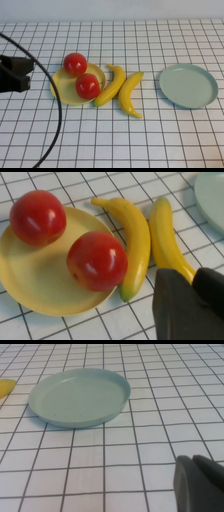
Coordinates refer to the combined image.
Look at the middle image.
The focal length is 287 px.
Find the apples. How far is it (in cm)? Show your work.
Pixel: (37, 217)
Edge pixels: (18, 198), (58, 238)
Size in the image = √((58 − 18)² + (238 − 198)²) = 57 px
Real size ≈ 8.0 cm
Depth = focal length × real size / size in the image = 287 × 8.0 / 57 = 40.3 cm
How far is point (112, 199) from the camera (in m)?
0.50
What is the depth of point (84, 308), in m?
0.40
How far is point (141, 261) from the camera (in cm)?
42.0
